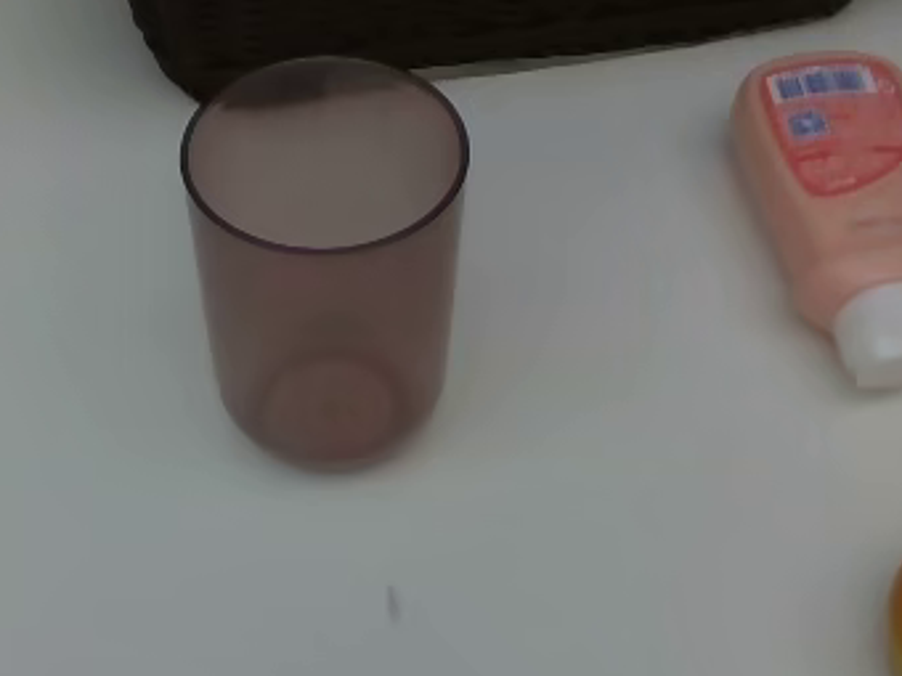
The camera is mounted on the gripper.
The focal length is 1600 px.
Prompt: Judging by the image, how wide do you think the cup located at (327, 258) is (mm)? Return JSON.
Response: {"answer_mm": 62}

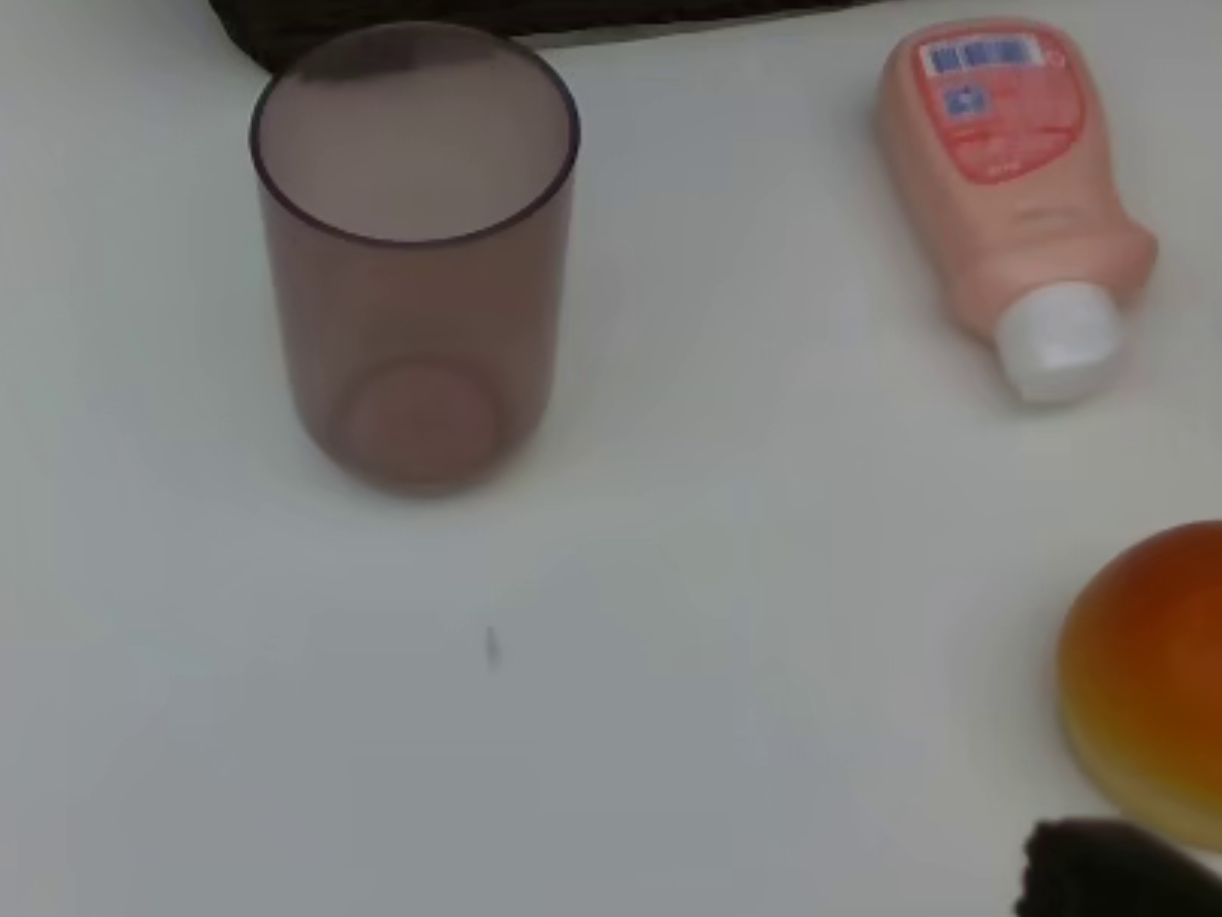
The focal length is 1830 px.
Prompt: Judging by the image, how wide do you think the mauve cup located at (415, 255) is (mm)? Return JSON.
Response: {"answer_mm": 63}

